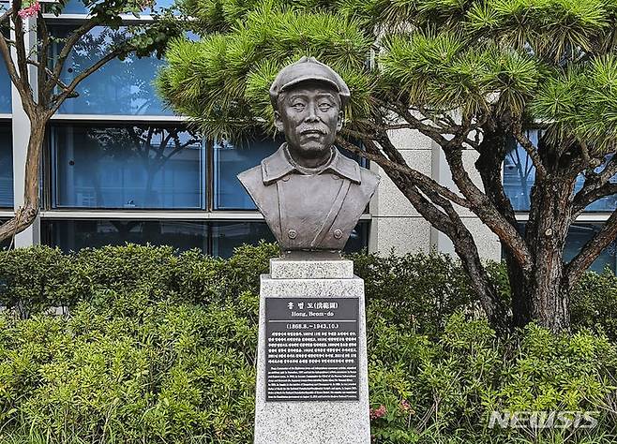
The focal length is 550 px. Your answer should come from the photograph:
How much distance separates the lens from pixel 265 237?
25.0 ft

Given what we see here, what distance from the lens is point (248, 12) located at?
147 inches

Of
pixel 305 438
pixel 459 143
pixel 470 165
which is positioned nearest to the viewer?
pixel 305 438

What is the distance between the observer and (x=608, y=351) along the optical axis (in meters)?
3.96

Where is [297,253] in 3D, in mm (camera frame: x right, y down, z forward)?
(-62, 181, 3162)

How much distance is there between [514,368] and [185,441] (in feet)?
7.37

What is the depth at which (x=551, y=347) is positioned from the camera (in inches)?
151

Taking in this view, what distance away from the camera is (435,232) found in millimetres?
7074

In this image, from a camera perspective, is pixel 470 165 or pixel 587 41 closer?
pixel 587 41

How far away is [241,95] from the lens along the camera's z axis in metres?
3.60

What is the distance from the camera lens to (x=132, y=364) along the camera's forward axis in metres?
3.80

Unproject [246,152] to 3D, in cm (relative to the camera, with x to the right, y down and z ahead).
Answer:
(-86, -97, 759)

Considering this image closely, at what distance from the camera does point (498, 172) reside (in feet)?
15.9

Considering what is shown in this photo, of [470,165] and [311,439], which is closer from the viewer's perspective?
[311,439]

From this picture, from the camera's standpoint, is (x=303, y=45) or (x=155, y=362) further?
(x=155, y=362)

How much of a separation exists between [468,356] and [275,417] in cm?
163

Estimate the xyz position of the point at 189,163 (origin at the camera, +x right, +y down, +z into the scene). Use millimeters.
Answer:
(-1635, -808, 7547)

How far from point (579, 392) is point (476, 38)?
91.7 inches

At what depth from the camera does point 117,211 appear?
7.39 metres

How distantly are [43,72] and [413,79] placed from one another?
4.08 meters

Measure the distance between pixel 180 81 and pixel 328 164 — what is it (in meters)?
1.34

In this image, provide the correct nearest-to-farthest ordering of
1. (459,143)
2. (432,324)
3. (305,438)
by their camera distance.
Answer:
(305,438) < (459,143) < (432,324)

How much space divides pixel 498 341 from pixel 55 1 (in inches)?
211
